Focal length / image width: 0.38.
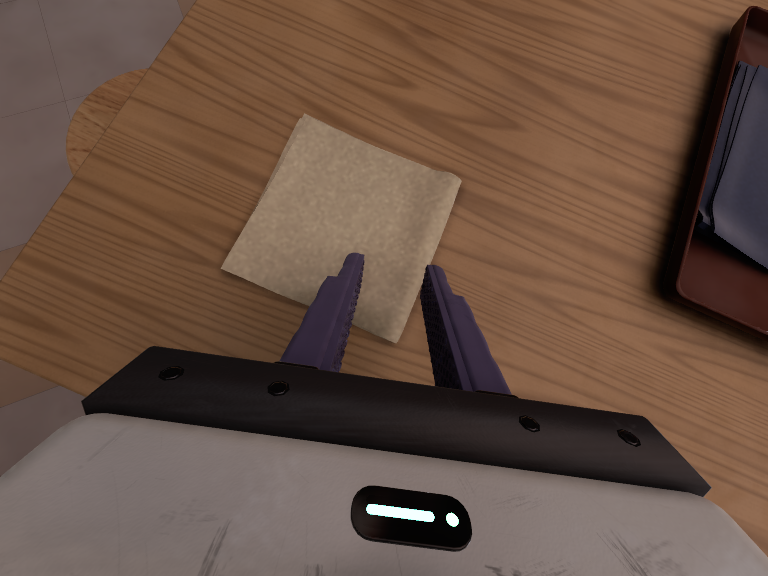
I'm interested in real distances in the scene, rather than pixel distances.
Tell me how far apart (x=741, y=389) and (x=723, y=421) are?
0.03m

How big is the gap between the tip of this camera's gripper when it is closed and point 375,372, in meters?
0.08

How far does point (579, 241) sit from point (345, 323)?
240 millimetres

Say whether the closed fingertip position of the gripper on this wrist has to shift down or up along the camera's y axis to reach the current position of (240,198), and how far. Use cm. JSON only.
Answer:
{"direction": "up", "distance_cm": 6.6}

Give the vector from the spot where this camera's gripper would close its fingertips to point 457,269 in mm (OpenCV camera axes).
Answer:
(55, -7, 49)

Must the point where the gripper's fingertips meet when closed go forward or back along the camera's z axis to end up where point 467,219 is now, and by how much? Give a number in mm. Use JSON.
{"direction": "forward", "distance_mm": 57}

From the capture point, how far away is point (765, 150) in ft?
0.95

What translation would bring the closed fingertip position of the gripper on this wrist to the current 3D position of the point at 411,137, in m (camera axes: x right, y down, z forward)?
(0.019, -0.126, 0.068)

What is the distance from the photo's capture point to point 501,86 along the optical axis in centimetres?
29.2

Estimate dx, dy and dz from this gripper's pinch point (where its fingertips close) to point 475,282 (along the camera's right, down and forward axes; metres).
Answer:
(0.070, 0.004, 0.048)

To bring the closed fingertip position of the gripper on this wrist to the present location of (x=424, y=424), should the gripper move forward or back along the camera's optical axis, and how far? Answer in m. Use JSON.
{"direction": "back", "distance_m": 0.141}

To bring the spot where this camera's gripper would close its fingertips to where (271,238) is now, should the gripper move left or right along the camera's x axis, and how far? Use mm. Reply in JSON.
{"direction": "left", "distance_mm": 97}

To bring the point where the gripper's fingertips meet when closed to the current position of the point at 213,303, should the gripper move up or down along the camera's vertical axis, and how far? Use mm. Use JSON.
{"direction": "down", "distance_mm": 20}

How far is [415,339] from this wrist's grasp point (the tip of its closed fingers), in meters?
0.06

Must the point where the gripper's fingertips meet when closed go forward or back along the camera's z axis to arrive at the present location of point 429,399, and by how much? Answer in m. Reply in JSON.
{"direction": "back", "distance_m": 0.134}

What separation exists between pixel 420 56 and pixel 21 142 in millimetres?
1413

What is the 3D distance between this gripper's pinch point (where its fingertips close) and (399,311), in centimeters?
4.3

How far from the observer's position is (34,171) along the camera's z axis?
980mm

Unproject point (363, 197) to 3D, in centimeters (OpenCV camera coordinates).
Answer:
(-1.7, -7.6, 26.1)

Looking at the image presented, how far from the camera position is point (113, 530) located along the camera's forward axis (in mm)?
42
